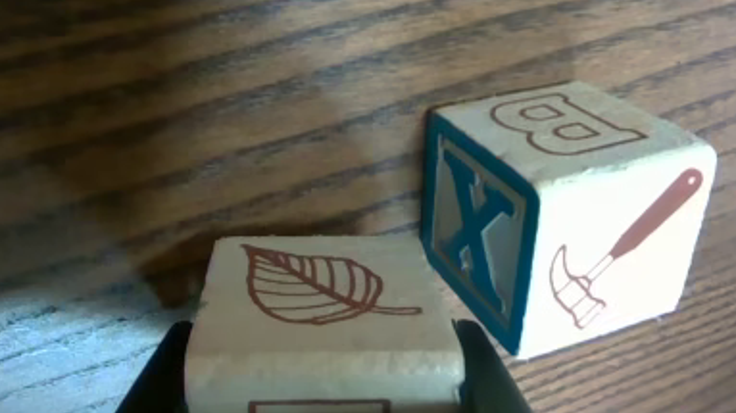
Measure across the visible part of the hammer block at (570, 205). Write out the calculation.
Physical span ≈ 4.1 cm
Edge pixels: (546, 86), (596, 335)
Span in pixels = sqrt((596 - 546)^2 + (335 - 86)^2) = 254 px
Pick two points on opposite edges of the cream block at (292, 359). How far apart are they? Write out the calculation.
Physical span ≈ 3.4 cm
Edge pixels: (187, 359), (462, 359)
Span in pixels = 462 - 187 = 275 px
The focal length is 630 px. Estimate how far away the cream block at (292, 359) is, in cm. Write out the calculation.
Depth = focal length * physical span / span in pixels = 630 * 3.4 / 275 = 7.8 cm
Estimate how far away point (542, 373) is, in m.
0.146
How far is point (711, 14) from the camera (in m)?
0.118
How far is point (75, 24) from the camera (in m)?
0.080
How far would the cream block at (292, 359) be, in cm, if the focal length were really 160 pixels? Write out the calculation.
Depth = focal length * physical span / span in pixels = 160 * 3.4 / 275 = 2.0 cm
